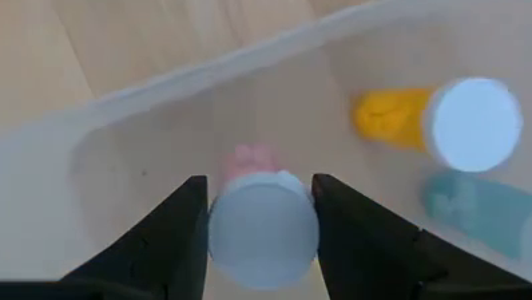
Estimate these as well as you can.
Q: Before I do anything, I need to know how wide the white cap at column 473, row 117 is. Reply in plain English.
A: That'd be about 2.7 centimetres.
Q: what is distance of the white cap at column 473, row 117 to the camera
Reply in plain English.
A: 11.8 centimetres or so.
